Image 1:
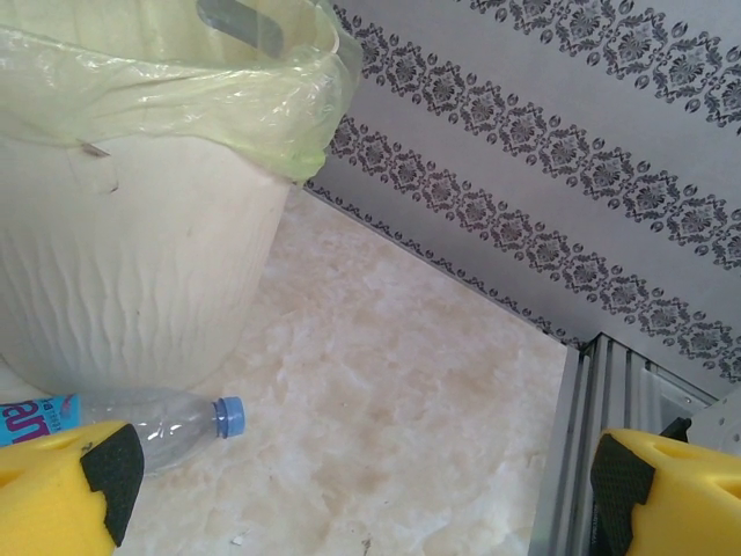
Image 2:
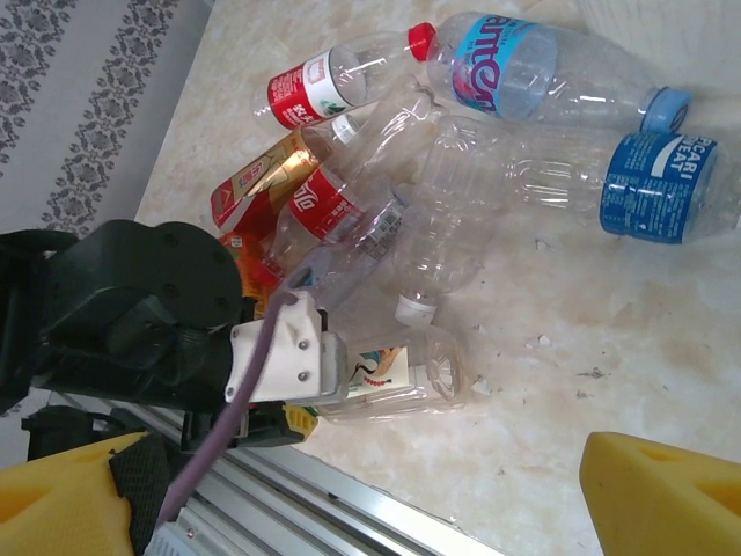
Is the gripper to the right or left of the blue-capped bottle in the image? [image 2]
left
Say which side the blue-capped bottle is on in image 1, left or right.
left
